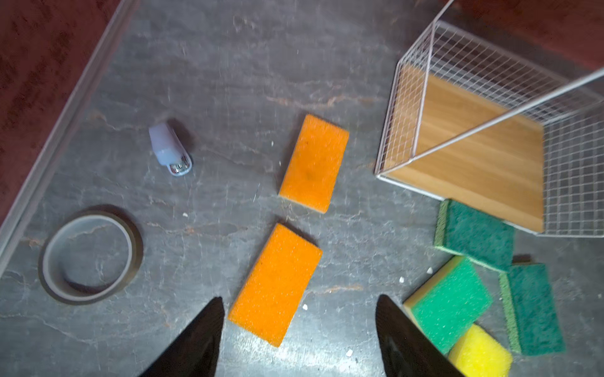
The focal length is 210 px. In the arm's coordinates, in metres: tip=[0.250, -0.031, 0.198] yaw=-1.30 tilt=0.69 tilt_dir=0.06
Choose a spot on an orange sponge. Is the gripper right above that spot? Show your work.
Orange sponge: pixel (267, 303)
Where the gripper would land: (273, 262)
Gap right in the image ≈ -0.006 m
Gap up in the image ≈ -0.043 m
Image right, in the arm's axes = (cos(yaw), sin(yaw)) = (cos(-1.30), sin(-1.30)) = (0.267, -0.964)
Image up, in the arm's axes = (-sin(yaw), cos(yaw)) = (0.964, 0.267)
Move = gap right · image right + gap up · image up = -0.006 · (0.267, -0.964) + (-0.043) · (0.964, 0.267) = (-0.043, -0.006) m
Target = tip + move = (0.250, -0.031) + (-0.043, -0.006) = (0.207, -0.037) m
Length of the move = √((-0.043)² + (-0.006)²) = 0.043 m
Lined up (within 0.02 m)? 0.043 ≥ 0.02, so no
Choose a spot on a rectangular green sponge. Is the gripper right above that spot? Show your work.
Rectangular green sponge: pixel (533, 329)
Where the gripper would land: (273, 262)
Gap right in the image ≈ 0.380 m
Gap up in the image ≈ -0.098 m
Image right, in the arm's axes = (cos(yaw), sin(yaw)) = (cos(-1.30), sin(-1.30)) = (0.267, -0.964)
Image up, in the arm's axes = (-sin(yaw), cos(yaw)) = (0.964, 0.267)
Move = gap right · image right + gap up · image up = 0.380 · (0.267, -0.964) + (-0.098) · (0.964, 0.267) = (0.007, -0.392) m
Target = tip + move = (0.250, -0.031) + (0.007, -0.392) = (0.257, -0.423) m
Length of the move = √(0.007² + (-0.392)²) = 0.392 m
Lined up (within 0.02 m)? 0.392 ≥ 0.02, so no
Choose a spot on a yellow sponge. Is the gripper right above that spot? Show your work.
Yellow sponge: pixel (479, 356)
Where the gripper would land: (273, 262)
Gap right in the image ≈ 0.282 m
Gap up in the image ≈ -0.124 m
Image right, in the arm's axes = (cos(yaw), sin(yaw)) = (cos(-1.30), sin(-1.30)) = (0.267, -0.964)
Image up, in the arm's axes = (-sin(yaw), cos(yaw)) = (0.964, 0.267)
Move = gap right · image right + gap up · image up = 0.282 · (0.267, -0.964) + (-0.124) · (0.964, 0.267) = (-0.044, -0.305) m
Target = tip + move = (0.250, -0.031) + (-0.044, -0.305) = (0.206, -0.336) m
Length of the move = √((-0.044)² + (-0.305)²) = 0.308 m
Lined up (within 0.02 m)? 0.308 ≥ 0.02, so no
